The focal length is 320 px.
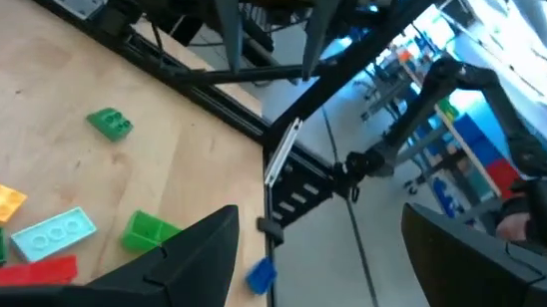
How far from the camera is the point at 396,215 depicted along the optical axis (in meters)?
3.434

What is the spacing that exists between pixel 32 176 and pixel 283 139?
0.428m

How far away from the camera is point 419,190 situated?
3678 millimetres

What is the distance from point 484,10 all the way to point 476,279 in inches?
204.31

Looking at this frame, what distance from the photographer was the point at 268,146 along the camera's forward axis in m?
0.712

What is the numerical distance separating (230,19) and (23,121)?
30.8 cm

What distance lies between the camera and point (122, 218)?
0.387 meters

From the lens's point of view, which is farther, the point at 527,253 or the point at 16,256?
the point at 16,256

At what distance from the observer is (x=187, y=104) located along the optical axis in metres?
0.621

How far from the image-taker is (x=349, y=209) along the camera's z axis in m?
2.793

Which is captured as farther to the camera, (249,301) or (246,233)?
(246,233)

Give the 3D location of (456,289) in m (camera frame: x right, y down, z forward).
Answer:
(0.044, 0.033, 0.074)

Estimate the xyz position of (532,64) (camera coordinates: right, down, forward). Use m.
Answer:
(3.437, -1.185, 4.096)

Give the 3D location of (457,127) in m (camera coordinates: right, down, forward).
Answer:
(2.004, -0.287, 3.407)

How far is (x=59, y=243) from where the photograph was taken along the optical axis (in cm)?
31.3

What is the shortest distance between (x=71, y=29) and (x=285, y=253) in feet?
5.344

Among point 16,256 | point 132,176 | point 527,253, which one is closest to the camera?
point 527,253

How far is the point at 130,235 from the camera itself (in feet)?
1.141

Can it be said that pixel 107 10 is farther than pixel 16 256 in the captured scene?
Yes

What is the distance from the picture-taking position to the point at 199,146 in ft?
1.867

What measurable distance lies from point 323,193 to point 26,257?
0.622m

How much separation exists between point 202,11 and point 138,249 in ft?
0.861

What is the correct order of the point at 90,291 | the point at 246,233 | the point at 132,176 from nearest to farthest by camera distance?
the point at 90,291, the point at 132,176, the point at 246,233
